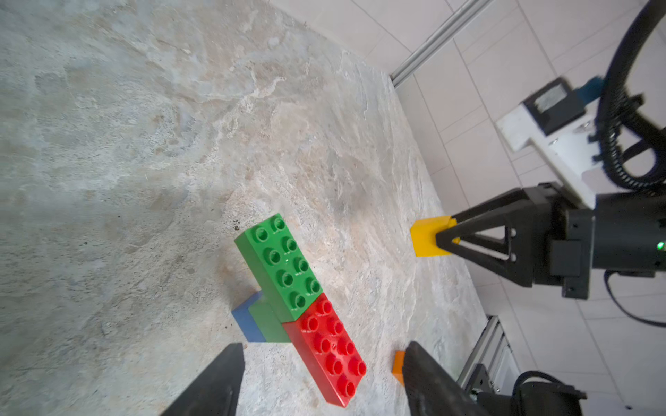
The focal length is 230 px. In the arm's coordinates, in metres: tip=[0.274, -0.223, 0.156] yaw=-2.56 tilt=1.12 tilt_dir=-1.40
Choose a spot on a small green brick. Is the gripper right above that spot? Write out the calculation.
Small green brick: at (267, 244)
Spot straight below the gripper: (213, 353)
Error right in the image ≈ -0.009 m (measured parallel to the ground, though from here the point appears right of the landing spot)
Error up in the image ≈ 0.056 m
Image right, in the arm's axes = (cos(yaw), sin(yaw)) = (cos(-2.56), sin(-2.56)) = (-0.836, -0.549)
Image up, in the arm's axes = (-sin(yaw), cos(yaw)) = (0.549, -0.836)
Move = error right × image right + error up × image up = -0.009 × (-0.836, -0.549) + 0.056 × (0.549, -0.836) = (0.038, -0.042) m
New position = tip + move = (0.274, -0.223) + (0.038, -0.042) = (0.312, -0.265) m
Length of the move = √(0.038² + (-0.042)²) = 0.057 m
Lined up (within 0.02 m)? 0.057 ≥ 0.02, so no
